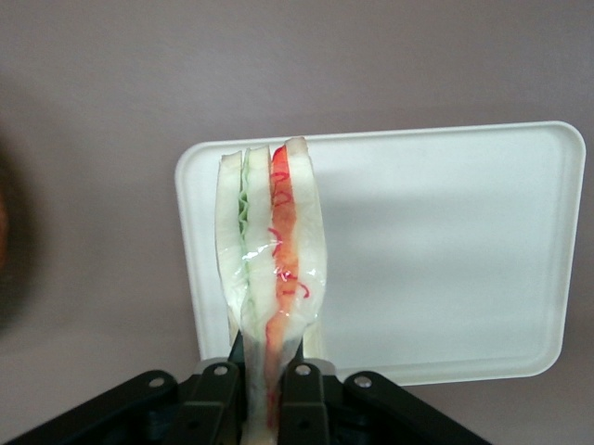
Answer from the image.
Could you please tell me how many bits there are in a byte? Eight bits
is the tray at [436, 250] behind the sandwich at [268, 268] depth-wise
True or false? true
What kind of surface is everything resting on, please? A plain greyish-brown surface
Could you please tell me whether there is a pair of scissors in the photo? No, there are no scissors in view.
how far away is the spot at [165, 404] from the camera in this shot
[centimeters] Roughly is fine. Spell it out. eleven centimetres
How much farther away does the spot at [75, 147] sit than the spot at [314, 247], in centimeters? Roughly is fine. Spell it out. nineteen centimetres
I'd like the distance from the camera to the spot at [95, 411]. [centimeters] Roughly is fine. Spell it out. ten centimetres
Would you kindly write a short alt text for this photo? A black robotic gripper holds a clear-wrapped sandwich over a white rectangular tray.
